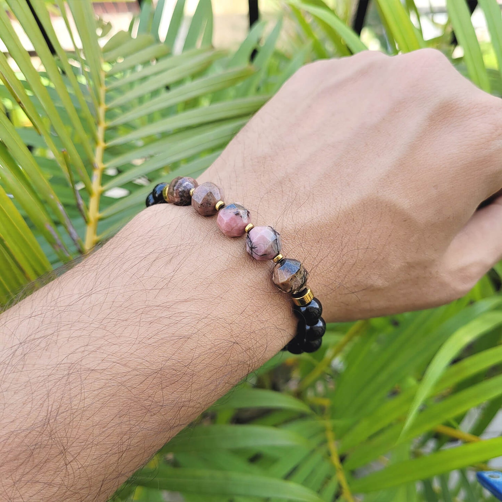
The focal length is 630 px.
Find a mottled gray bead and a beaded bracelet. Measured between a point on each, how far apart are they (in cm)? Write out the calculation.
Mottled gray bead: at (289, 275), depth ≈ 17.9 cm
Beaded bracelet: at (256, 248), depth ≈ 18.2 cm
Difference in the image plane ≈ 1.2 cm
Depth difference = 18.2 - 17.9 = 0.3 cm
Distance = sqrt(difference in the image plane^2 + depth difference^2) = sqrt(1.2^2 + 0.3^2) = 1.2 cm
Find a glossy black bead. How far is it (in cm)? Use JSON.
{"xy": [310, 312], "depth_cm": 18.5}
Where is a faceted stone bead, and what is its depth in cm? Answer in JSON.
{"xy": [263, 243], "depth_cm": 18.1}
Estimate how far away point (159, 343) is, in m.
0.172
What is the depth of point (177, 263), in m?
0.185
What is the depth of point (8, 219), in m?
0.185
